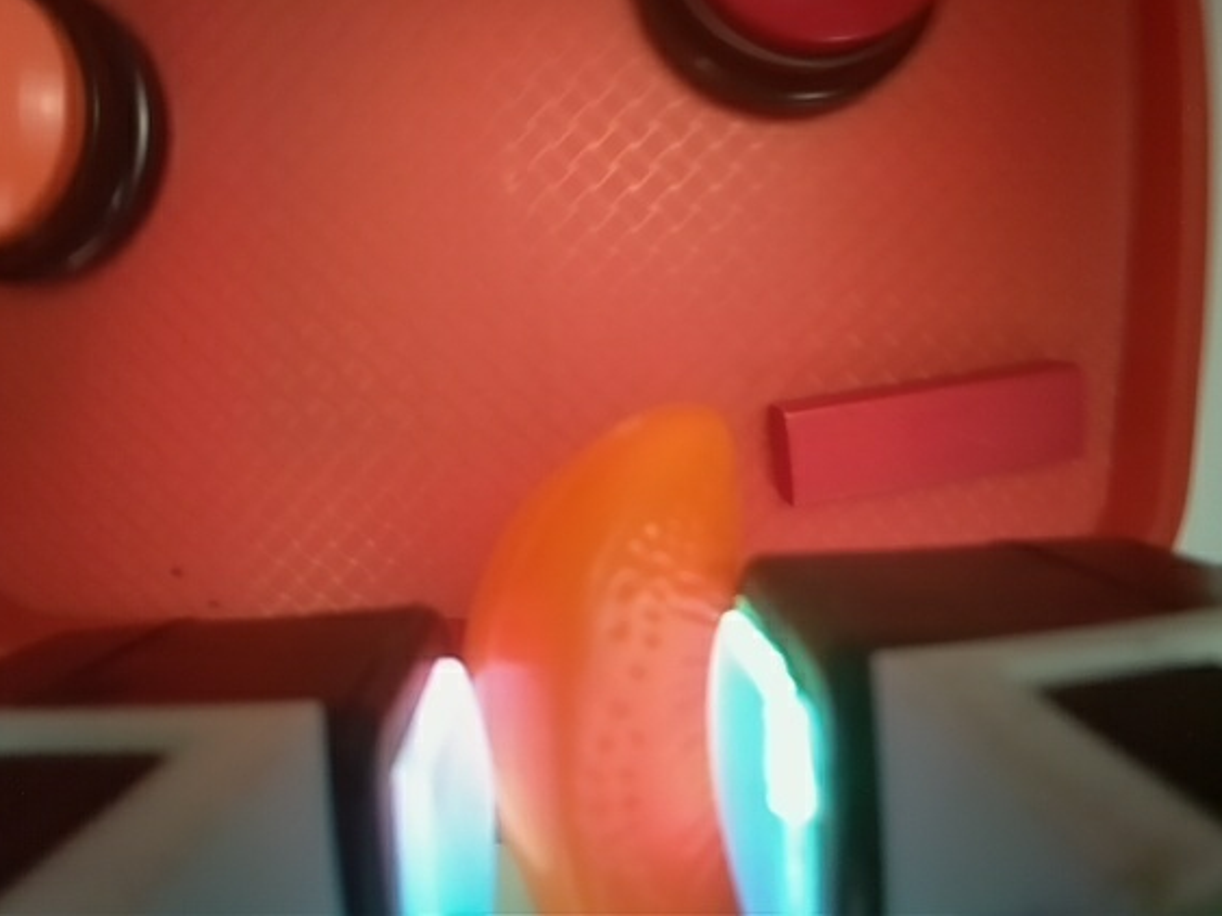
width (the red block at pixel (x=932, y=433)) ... 3.0 centimetres.
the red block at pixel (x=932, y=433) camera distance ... 20.2 centimetres.
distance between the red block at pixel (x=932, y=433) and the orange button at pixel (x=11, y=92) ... 25.9 centimetres.
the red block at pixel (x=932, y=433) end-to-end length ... 9.3 centimetres.
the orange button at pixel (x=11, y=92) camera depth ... 16.4 centimetres.
